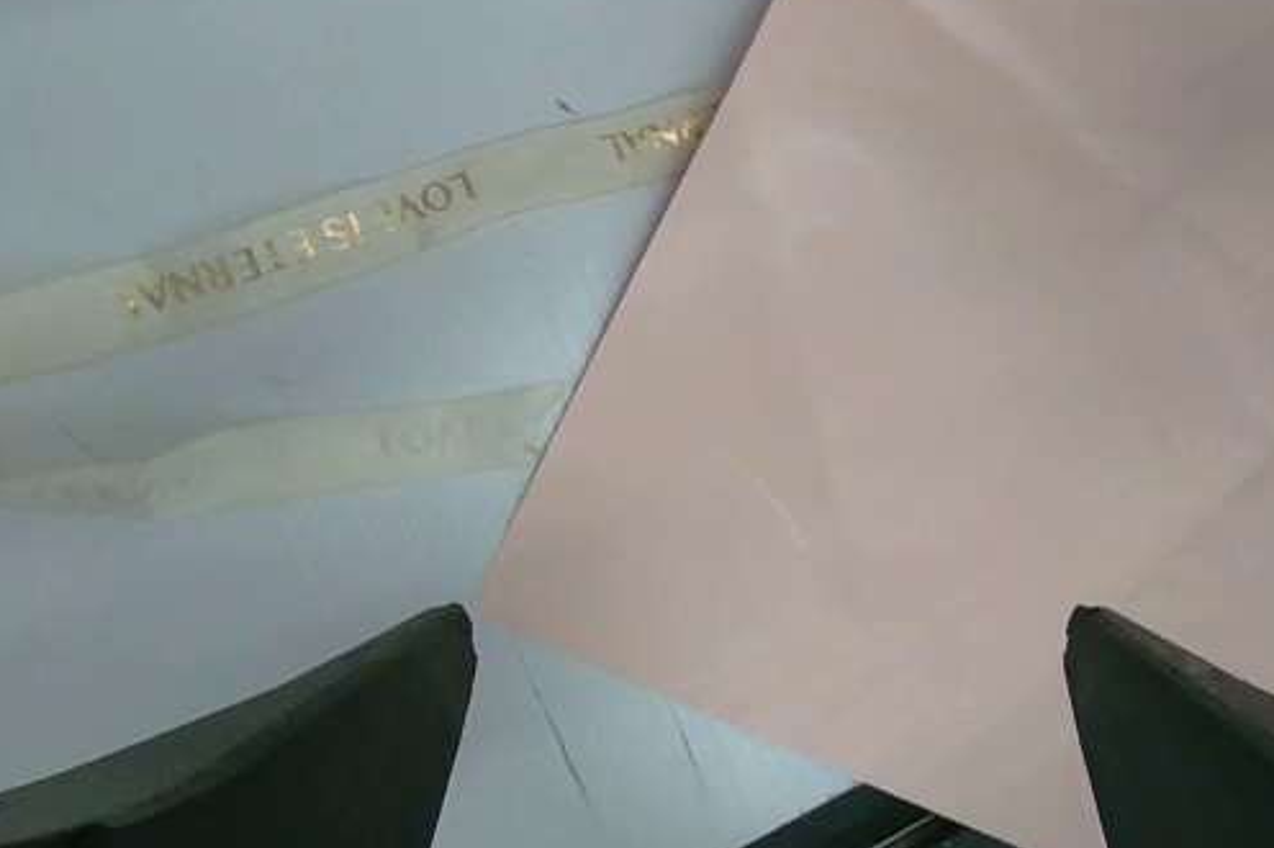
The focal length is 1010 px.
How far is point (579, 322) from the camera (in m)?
0.340
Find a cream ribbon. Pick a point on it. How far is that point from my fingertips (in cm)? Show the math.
Where the fingertips would meet: pixel (764, 630), depth ~ 14.9 cm
Cream ribbon: pixel (122, 307), depth ~ 29.6 cm
Ahead = object depth - fingertip depth = 29.6 - 14.9 = 14.7 cm
Right of the fingertips ~ -19.2 cm
Down from the fingertips ~ -7.9 cm
Straight-line distance = sqrt(ahead**2 + right**2 + down**2) = sqrt(14.7**2 + (-19.2)**2 + (-7.9)**2) = 25.4 cm
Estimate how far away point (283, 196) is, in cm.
30.7
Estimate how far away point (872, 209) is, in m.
0.371
